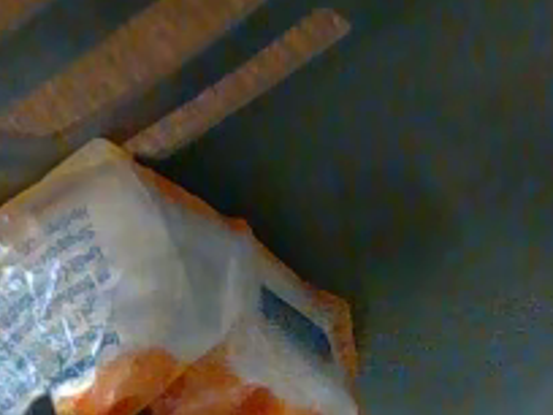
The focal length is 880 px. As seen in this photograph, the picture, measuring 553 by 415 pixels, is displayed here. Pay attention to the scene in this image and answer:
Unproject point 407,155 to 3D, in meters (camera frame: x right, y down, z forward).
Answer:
(0.015, -0.006, 0.112)

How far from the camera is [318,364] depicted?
106 mm

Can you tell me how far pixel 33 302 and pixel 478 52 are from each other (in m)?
0.060

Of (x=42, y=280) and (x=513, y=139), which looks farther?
(x=513, y=139)

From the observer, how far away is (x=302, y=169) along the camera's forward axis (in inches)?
4.52

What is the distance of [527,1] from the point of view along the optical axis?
0.107 m

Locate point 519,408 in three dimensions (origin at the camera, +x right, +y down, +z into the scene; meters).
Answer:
(0.027, 0.023, 0.112)

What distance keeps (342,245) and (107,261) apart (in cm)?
3.8

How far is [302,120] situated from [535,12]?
3.0 cm

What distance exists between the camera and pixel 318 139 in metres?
0.114

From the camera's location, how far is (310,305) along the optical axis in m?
0.111

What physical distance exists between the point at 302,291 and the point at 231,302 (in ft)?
0.059

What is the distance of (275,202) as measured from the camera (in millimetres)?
117

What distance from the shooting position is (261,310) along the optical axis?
0.101 meters

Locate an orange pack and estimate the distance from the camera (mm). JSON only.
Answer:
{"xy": [204, 372], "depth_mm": 91}

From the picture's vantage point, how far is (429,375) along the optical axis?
0.115 metres

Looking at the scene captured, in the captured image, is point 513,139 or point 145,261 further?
point 513,139
